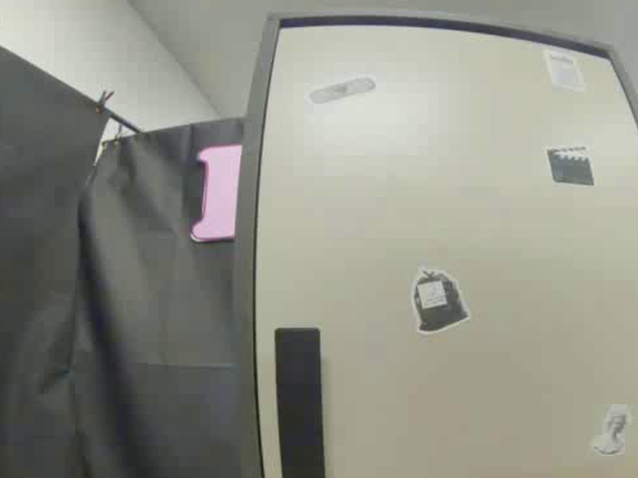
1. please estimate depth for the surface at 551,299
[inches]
Around 11.6 in.
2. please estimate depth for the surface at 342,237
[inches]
Around 12.8 in.
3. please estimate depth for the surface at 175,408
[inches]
Around 34.5 in.
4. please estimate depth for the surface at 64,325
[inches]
Around 36.6 in.
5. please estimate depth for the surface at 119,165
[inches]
Around 47.9 in.
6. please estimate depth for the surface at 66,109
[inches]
Around 42.5 in.
